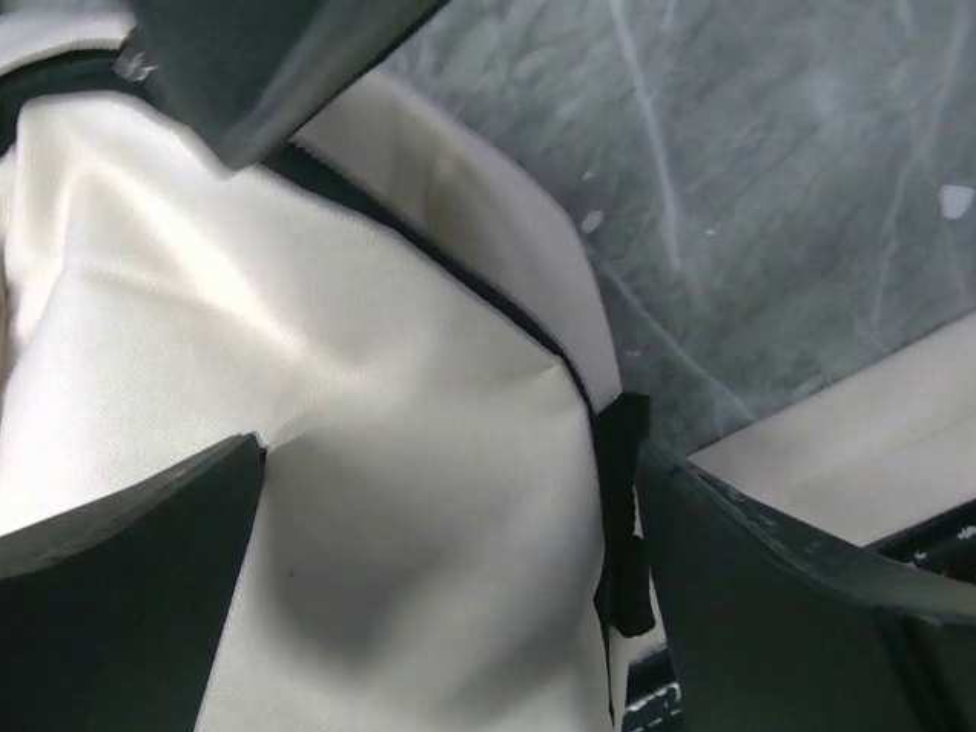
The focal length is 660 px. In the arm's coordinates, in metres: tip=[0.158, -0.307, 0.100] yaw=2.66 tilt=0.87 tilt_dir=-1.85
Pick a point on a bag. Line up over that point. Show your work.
Bag: at (112, 303)
Spot straight below the gripper: (450, 449)
Error right in the image ≈ -0.086 m
Error up in the image ≈ 0.033 m
Image right, in the arm's axes = (cos(yaw), sin(yaw)) = (cos(2.66), sin(2.66)) = (-0.886, 0.463)
Image up, in the arm's axes = (-sin(yaw), cos(yaw)) = (-0.463, -0.886)
Move = error right × image right + error up × image up = -0.086 × (-0.886, 0.463) + 0.033 × (-0.463, -0.886) = (0.061, -0.069) m
Goal = tip + move = (0.158, -0.307) + (0.061, -0.069) = (0.219, -0.376) m
Length of the move = √(0.061² + (-0.069)²) = 0.092 m
Lined up already (within 0.02 m)? 0.092 ≥ 0.02, so no
